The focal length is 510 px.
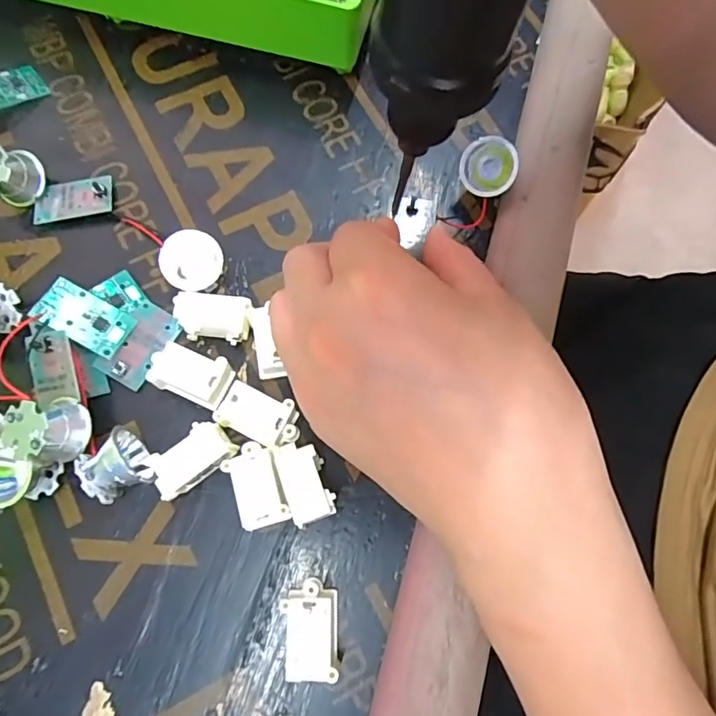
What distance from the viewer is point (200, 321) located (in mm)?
192

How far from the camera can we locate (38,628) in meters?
0.174

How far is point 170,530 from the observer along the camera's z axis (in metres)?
0.184

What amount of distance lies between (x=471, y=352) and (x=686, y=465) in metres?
0.180

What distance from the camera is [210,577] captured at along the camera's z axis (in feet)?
0.592

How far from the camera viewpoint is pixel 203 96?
235mm

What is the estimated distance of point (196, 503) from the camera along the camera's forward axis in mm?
186

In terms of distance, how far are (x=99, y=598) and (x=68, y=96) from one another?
215 mm

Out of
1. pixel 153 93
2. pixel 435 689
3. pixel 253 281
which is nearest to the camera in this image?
pixel 435 689

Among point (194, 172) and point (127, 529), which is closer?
point (127, 529)

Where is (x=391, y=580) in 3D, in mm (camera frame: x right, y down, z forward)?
(12, 79, 181)

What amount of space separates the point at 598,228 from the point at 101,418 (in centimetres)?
105.2

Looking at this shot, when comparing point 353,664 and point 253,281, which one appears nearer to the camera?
point 353,664

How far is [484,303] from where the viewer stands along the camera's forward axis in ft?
0.486

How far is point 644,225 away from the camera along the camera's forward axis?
1.001m

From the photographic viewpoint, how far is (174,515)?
18.5cm

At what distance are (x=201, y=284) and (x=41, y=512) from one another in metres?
0.100

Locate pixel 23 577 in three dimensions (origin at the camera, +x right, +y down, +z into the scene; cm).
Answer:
(-11.7, 7.7, 17.9)

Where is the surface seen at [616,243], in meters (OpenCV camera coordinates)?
(0.525, -0.233, 1.035)

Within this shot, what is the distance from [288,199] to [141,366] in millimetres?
94

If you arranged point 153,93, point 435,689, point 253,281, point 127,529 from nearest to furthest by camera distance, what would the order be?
point 435,689, point 127,529, point 253,281, point 153,93

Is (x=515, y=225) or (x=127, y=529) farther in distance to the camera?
(x=515, y=225)

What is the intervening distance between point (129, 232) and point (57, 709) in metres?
0.175
